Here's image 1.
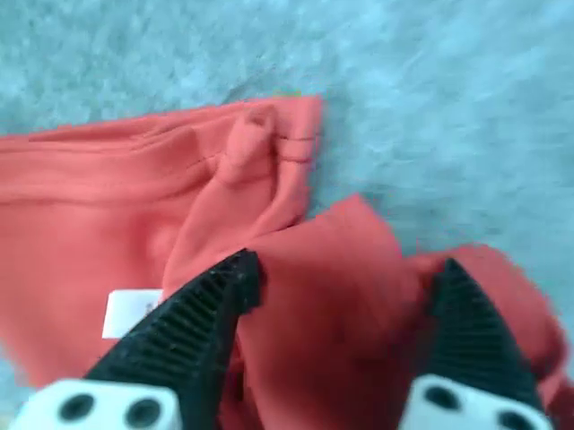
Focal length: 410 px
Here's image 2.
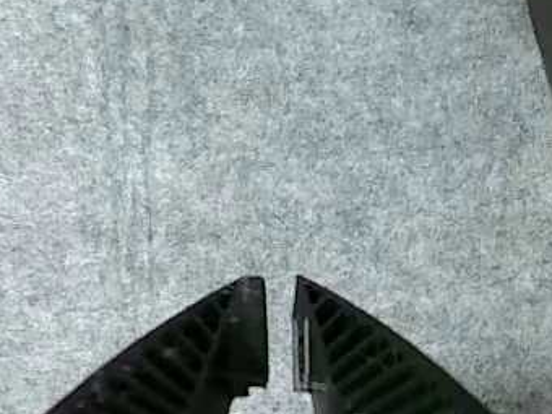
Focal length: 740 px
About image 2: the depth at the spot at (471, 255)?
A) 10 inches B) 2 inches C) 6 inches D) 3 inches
A) 10 inches
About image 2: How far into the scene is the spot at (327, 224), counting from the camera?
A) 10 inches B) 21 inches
A) 10 inches
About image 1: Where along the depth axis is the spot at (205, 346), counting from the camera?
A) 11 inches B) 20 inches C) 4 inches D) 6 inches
C) 4 inches
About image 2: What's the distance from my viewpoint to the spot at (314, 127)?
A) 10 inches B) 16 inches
A) 10 inches
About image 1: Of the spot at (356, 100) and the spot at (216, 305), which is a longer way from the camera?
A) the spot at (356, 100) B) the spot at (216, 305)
A) the spot at (356, 100)
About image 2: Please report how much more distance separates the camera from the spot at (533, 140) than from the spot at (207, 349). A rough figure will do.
5 inches.
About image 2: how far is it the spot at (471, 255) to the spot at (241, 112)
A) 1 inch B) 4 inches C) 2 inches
B) 4 inches
